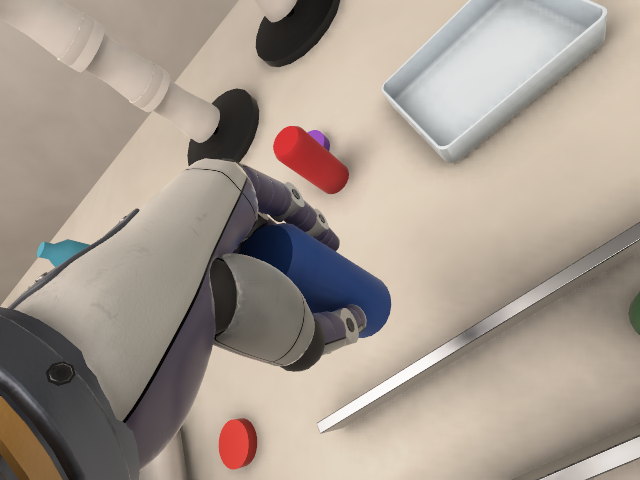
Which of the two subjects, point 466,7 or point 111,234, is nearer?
point 111,234

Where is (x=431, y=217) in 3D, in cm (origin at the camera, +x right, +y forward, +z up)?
(11.7, 36.3, 2.4)

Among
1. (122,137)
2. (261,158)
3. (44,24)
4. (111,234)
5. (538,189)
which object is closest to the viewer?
(111,234)

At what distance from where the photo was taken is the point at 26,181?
172.7 centimetres

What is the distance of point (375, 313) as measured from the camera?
0.210 meters

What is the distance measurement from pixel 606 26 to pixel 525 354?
30.6 centimetres

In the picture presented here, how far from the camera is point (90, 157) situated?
1.762 m

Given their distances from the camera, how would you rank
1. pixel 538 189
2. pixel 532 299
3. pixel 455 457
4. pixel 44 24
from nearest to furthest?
pixel 532 299, pixel 455 457, pixel 538 189, pixel 44 24

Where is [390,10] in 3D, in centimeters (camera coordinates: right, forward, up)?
(9.9, 48.6, 32.2)

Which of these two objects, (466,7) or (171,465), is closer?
(466,7)

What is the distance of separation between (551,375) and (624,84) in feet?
0.830

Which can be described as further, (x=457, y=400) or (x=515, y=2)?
(x=515, y=2)

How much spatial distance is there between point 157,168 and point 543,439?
2.618 ft

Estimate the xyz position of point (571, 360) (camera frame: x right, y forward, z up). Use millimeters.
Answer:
(192, 264, -92)

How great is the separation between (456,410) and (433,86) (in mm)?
344

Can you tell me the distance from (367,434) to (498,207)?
0.827ft

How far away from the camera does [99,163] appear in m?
1.803

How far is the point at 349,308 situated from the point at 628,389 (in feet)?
0.729

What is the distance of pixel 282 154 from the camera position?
1.233 feet

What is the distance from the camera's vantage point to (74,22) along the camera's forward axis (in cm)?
42.6

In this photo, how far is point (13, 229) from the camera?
6.206 feet

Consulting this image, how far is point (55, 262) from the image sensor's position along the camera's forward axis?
646 mm

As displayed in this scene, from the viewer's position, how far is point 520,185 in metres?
0.321
